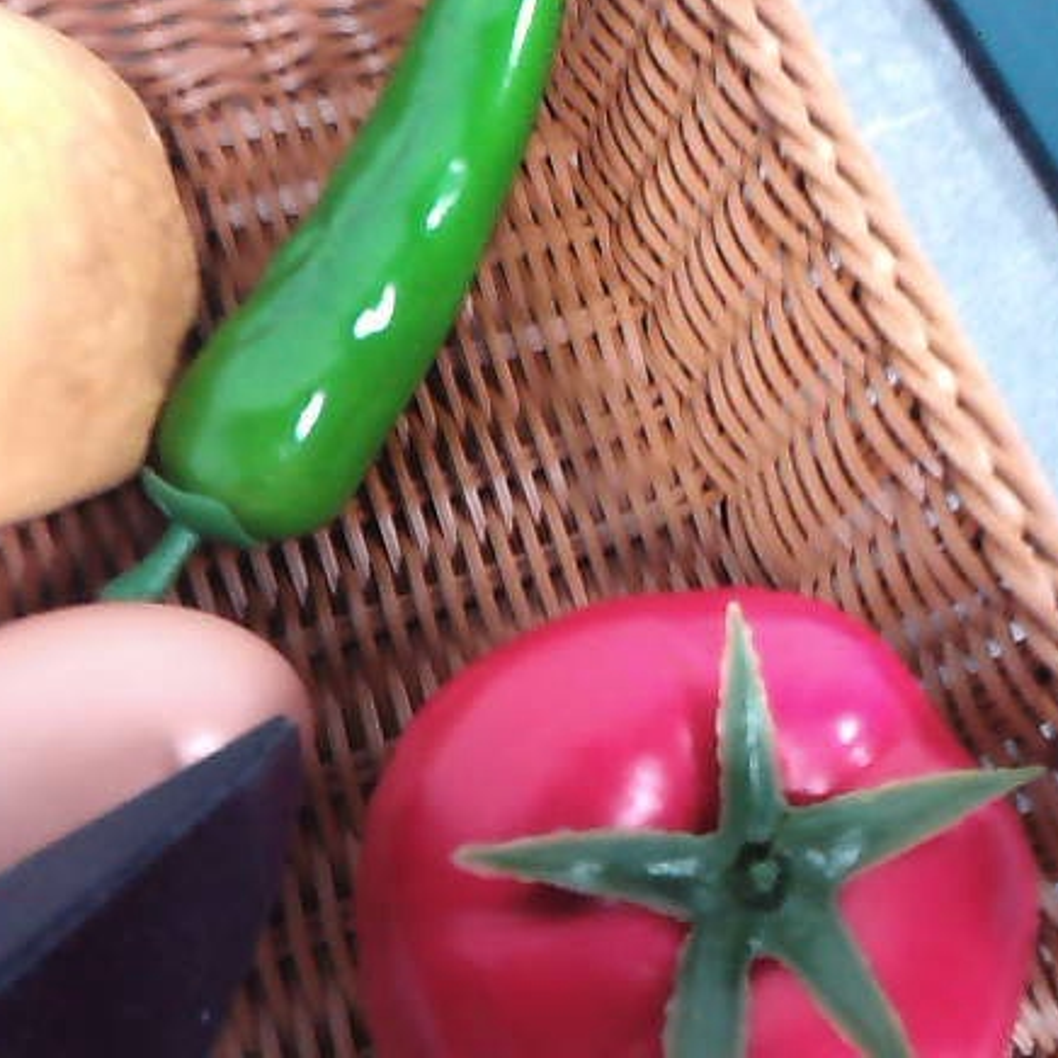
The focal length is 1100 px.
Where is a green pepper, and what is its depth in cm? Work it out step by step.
Pixel: (377, 260)
Opposite edges: (304, 223), (455, 315)
Apparent size = sqrt((455 - 304)**2 + (315 - 223)**2) = 177 px
True size ~ 3.0 cm
Distance = focal length * true size / apparent size = 1100 * 3.0 / 177 = 18.6 cm
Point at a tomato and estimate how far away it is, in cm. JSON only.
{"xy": [702, 833], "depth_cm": 12.0}
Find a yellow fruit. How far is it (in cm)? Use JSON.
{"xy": [13, 260], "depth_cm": 15.8}
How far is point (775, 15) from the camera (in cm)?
18.2
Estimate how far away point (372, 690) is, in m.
0.19
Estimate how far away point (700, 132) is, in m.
0.19
